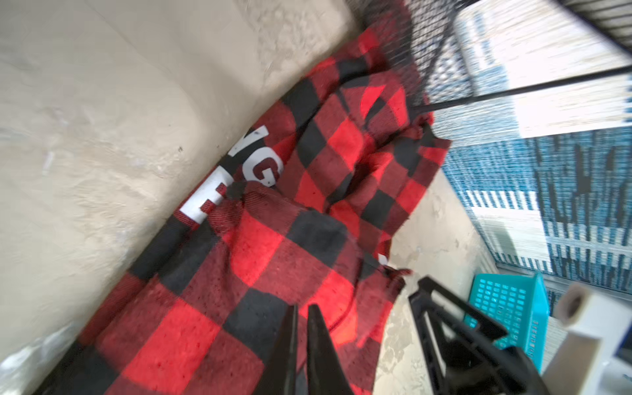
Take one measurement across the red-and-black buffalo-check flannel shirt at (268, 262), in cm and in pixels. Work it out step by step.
Real size ≈ 17.4 cm
Edges: (187, 198), (379, 350)
Apparent size = √((379 − 187)² + (350 − 198)²) = 245 px
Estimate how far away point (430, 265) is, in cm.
39.0
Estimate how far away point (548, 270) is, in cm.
60.1
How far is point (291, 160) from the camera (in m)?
0.18
